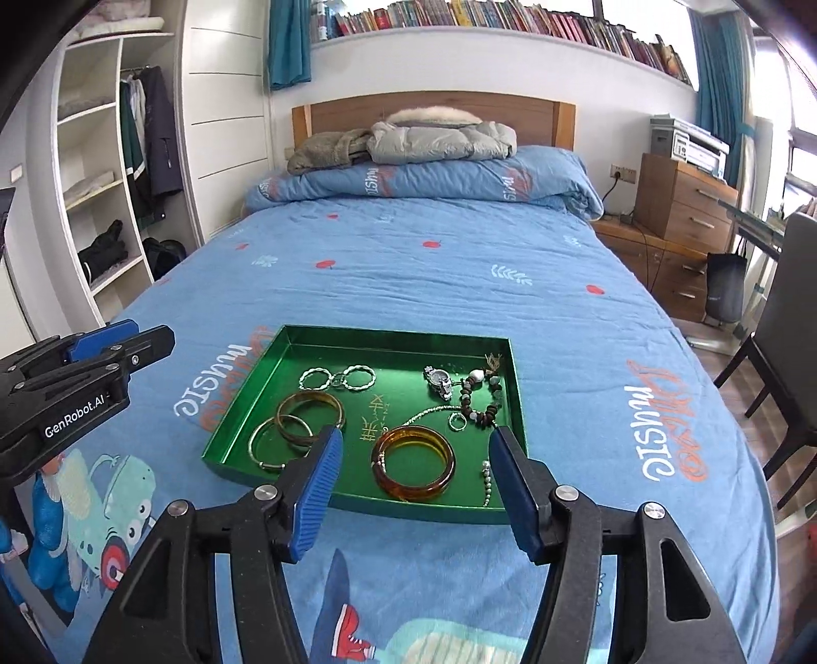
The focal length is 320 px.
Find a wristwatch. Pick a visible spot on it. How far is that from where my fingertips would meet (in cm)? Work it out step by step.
Where the fingertips would meet: pixel (418, 435), depth ≈ 12.9 cm
Wristwatch: pixel (440, 383), depth ≈ 34.1 cm
Ahead = object depth − fingertip depth = 34.1 − 12.9 = 21.2 cm
Right of the fingertips ≈ 2.6 cm
Down from the fingertips ≈ 0.2 cm
Straight-line distance = √(ahead² + right² + down²) = √(21.2² + 2.6² + 0.2²) = 21.4 cm
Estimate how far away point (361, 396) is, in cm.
34.7
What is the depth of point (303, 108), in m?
1.34
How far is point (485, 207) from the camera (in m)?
1.05
